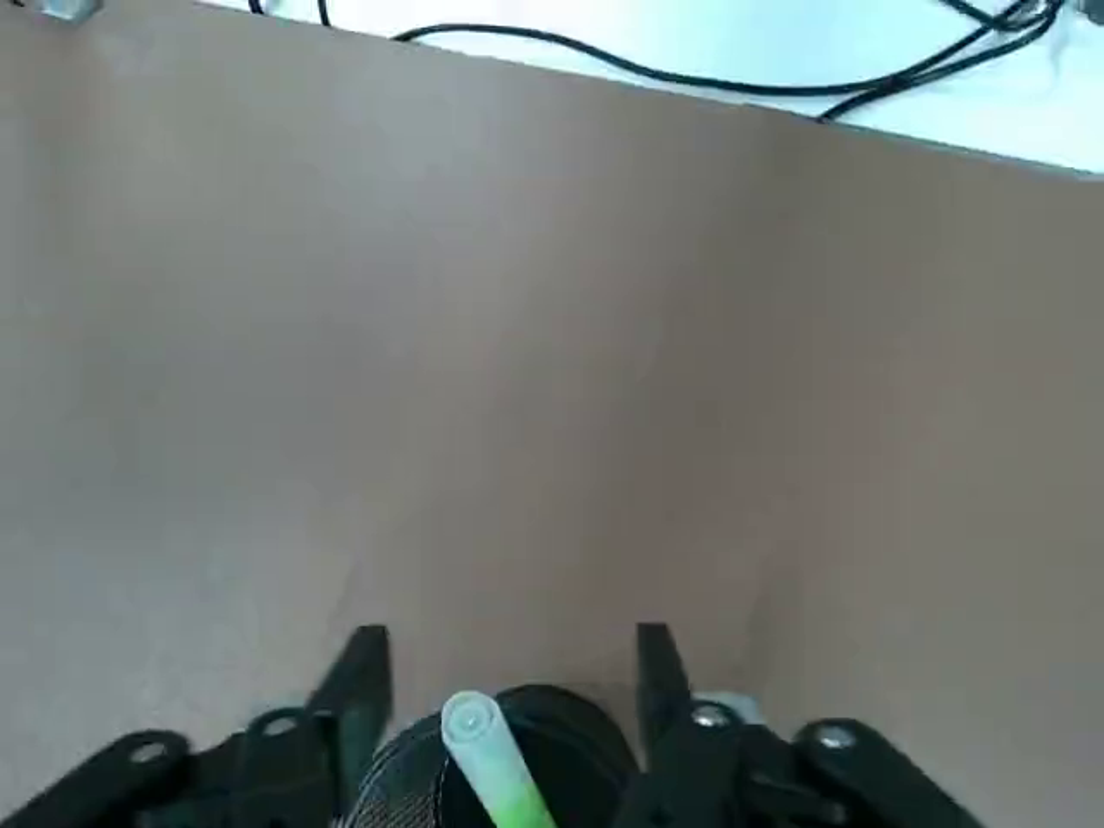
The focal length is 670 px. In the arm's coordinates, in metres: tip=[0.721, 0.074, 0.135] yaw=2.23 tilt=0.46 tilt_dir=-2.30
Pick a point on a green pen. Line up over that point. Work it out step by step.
Green pen: at (489, 766)
Spot straight below the gripper: (564, 650)
Gap right in the picture ≈ -0.011 m
Gap up in the picture ≈ -0.028 m
Picture right, in the arm's axes = (cos(yaw), sin(yaw)) = (cos(2.23), sin(2.23)) = (-0.612, 0.790)
Picture up, in the arm's axes = (-sin(yaw), cos(yaw)) = (-0.790, -0.612)
Move = gap right × picture right + gap up × picture up = -0.011 × (-0.612, 0.790) + (-0.028) × (-0.790, -0.612) = (0.029, 0.008) m
Target = tip + move = (0.721, 0.074) + (0.029, 0.008) = (0.750, 0.082) m
Distance to move = √(0.029² + 0.008²) = 0.030 m
Already lined up (within 0.02 m)? 0.030 ≥ 0.02, so no
